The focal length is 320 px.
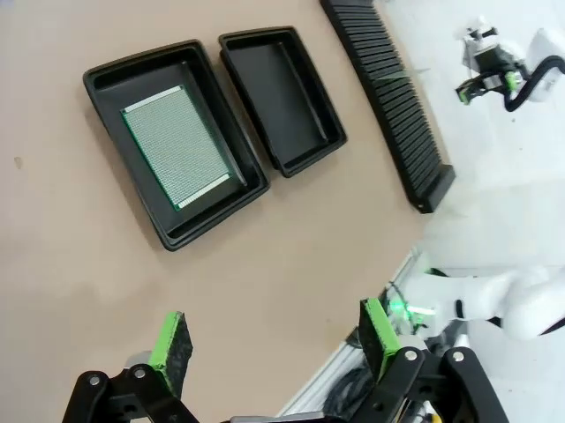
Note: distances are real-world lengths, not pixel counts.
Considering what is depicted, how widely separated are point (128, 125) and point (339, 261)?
325mm

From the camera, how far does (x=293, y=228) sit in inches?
15.74

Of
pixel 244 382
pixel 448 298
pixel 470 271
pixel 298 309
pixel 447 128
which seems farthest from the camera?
pixel 470 271

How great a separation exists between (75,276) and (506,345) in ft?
8.435

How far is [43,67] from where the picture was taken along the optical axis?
22.4cm

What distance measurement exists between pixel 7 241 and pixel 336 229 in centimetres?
40.0

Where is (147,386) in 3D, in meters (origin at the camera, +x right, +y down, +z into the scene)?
(-0.044, 0.056, 0.088)

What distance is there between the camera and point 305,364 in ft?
1.289

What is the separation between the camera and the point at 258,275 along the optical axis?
1.187 ft

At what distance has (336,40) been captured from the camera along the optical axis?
0.500 m

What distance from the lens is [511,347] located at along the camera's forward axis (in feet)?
5.803

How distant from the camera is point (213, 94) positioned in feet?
1.057

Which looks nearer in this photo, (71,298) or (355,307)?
(71,298)

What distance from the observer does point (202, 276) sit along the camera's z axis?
32.0 centimetres

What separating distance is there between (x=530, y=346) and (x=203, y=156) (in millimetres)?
2496

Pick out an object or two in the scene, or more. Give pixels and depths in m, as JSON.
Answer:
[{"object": "tray BCB", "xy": [177, 145], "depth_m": 0.314}]

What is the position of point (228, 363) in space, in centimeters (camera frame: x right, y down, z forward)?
(-5.9, 16.4, 32.6)
